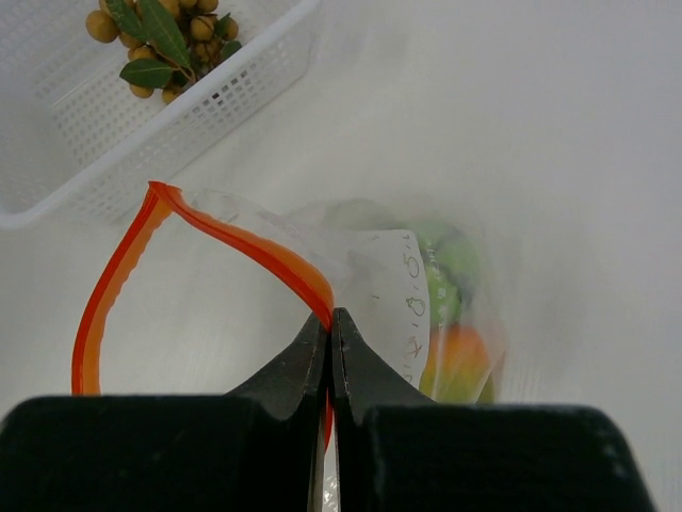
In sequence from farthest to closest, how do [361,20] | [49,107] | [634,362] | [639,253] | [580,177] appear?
[49,107]
[361,20]
[580,177]
[639,253]
[634,362]

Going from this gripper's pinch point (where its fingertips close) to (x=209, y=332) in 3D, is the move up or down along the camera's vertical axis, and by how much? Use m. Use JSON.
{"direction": "down", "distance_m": 0.046}

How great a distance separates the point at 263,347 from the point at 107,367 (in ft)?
0.511

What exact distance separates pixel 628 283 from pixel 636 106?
0.541 ft

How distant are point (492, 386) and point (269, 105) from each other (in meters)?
0.348

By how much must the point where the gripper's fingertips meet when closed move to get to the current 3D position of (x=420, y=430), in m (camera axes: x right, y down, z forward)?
(0.010, -0.007, -0.117)

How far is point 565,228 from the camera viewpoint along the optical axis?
0.349m

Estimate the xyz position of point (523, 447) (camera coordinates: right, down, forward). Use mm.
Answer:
(14, 14, 32)

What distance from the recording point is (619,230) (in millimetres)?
340

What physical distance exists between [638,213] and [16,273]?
603mm

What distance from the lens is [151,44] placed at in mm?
386

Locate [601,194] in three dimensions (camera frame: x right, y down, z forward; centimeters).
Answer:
(22.2, -5.5, 35.2)

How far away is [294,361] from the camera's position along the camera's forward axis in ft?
0.311

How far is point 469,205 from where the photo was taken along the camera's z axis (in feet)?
1.217

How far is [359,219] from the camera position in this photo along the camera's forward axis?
1.268ft

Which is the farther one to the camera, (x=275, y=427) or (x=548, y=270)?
(x=548, y=270)

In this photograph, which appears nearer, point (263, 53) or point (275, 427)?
point (275, 427)

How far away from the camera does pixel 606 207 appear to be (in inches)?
13.68

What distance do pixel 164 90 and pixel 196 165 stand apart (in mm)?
82

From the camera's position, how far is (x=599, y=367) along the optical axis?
0.315m

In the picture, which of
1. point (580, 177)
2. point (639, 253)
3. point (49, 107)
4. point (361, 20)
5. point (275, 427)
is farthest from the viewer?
point (49, 107)

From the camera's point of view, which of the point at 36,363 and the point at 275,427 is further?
the point at 36,363

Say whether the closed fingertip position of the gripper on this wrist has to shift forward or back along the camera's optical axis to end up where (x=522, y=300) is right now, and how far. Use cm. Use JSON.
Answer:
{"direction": "forward", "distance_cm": 19.0}

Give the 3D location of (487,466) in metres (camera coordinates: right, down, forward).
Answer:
(0.011, 0.015, 0.031)

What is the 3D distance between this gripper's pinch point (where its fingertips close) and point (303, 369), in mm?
59

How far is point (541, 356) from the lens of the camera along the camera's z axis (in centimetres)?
32.4

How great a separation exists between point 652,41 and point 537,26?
4.01 inches
